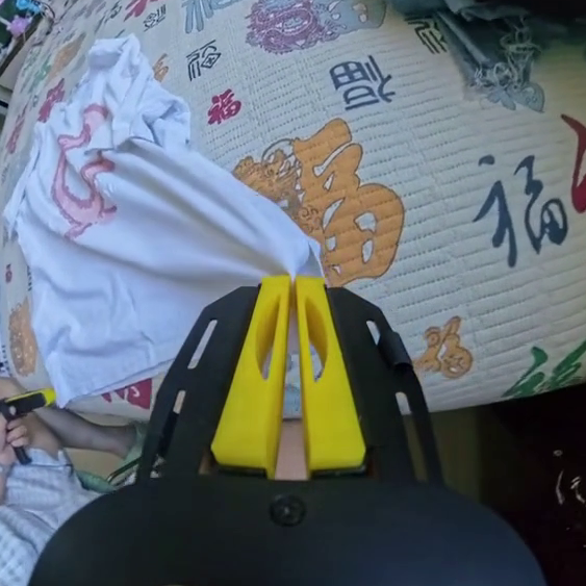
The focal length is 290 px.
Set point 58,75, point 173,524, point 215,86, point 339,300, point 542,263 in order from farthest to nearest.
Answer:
point 58,75 → point 215,86 → point 542,263 → point 339,300 → point 173,524

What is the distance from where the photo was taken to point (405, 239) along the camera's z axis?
264mm

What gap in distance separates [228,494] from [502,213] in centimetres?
30.5

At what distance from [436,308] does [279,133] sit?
0.817 feet

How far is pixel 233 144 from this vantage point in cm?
32.1

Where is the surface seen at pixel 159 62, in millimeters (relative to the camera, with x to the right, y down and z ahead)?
(-220, -382, 367)

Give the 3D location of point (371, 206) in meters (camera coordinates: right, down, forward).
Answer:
(0.076, -0.084, 0.273)

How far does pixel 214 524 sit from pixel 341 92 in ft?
1.19

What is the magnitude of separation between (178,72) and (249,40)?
122mm

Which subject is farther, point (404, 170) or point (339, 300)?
point (404, 170)

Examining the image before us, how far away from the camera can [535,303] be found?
0.22 meters

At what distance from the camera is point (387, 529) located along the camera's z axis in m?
0.04

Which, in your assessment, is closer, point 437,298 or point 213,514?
point 213,514

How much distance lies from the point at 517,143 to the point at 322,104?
215 mm

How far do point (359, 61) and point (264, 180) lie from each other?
0.606 feet

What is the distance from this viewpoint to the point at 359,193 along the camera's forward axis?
276 millimetres

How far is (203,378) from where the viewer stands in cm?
7.6

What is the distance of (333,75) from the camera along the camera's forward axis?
0.928ft

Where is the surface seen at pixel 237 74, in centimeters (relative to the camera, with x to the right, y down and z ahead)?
(-7.2, -28.7, 31.9)

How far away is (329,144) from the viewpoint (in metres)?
0.28

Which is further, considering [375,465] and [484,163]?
[484,163]

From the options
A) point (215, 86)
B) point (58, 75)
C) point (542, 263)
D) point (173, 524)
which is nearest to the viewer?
point (173, 524)

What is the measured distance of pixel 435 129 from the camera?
25.2cm
